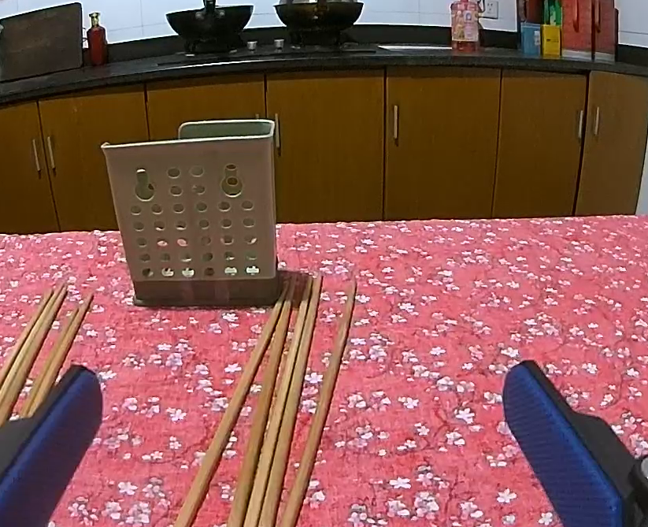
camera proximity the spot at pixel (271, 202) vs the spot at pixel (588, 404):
The spot at pixel (588, 404).
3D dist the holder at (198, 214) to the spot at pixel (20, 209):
148 cm.
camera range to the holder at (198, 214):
37 cm.
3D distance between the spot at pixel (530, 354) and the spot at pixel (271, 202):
23 cm.
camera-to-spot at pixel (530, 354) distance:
33 cm.
